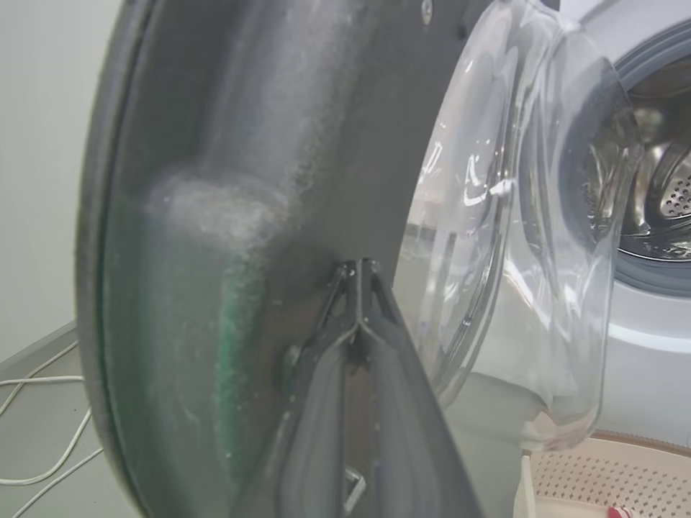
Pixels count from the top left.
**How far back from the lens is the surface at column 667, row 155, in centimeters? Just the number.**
65.8

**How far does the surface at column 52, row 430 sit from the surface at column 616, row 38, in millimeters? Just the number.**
1073

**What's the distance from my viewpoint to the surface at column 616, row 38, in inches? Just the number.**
14.3

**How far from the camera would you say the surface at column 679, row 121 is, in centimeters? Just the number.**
62.5

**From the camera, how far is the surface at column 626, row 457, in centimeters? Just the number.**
46.3

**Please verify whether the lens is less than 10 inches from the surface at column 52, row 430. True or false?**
false

